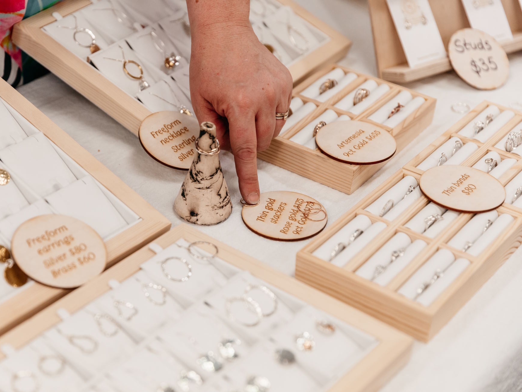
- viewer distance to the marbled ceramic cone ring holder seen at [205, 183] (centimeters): 77.8
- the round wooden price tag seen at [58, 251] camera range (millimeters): 724
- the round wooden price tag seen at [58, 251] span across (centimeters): 7.8
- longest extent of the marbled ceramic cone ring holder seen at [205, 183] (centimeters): 9.2
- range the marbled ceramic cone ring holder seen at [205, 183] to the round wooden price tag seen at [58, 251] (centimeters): 14.3
